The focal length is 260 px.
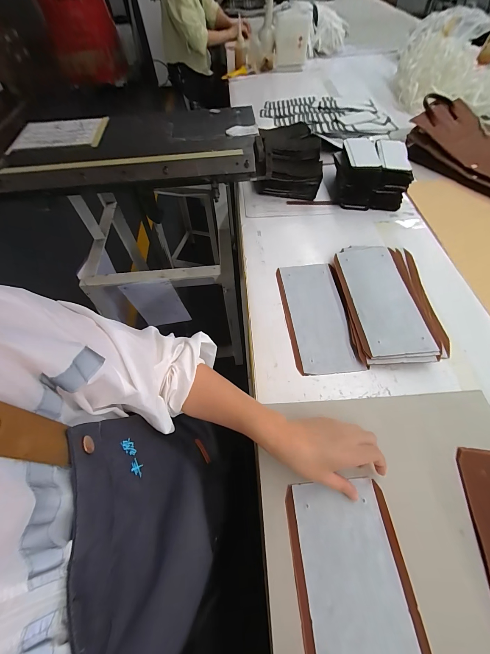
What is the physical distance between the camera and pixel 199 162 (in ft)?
1.91

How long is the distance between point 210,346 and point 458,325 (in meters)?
0.45

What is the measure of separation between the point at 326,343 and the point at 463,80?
1.19 m

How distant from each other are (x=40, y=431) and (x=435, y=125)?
111.1 centimetres

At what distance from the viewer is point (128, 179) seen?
22.44 inches

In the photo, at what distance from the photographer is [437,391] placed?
0.42m

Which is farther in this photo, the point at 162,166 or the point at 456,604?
the point at 162,166

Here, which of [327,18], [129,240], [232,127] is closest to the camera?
[232,127]

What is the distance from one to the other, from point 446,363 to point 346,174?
48.3 cm

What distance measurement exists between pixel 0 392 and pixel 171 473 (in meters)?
0.20

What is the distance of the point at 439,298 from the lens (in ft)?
1.67

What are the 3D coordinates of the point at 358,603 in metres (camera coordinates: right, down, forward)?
(0.126, 0.307, 0.289)

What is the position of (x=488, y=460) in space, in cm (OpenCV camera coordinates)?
(33.6, 18.4, 35.9)

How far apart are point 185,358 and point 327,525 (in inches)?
11.04

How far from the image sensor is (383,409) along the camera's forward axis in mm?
404

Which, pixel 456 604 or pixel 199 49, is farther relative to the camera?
pixel 199 49

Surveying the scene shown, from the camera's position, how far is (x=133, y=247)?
108.3 cm

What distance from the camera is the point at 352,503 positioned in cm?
33.9

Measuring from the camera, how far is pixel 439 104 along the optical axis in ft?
2.60

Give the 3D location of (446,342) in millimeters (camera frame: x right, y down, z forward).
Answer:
(357, 28, 460)

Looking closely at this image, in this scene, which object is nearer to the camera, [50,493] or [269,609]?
[50,493]

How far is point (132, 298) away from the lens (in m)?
0.76

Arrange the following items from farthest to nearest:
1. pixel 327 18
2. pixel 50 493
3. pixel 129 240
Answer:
pixel 327 18, pixel 129 240, pixel 50 493
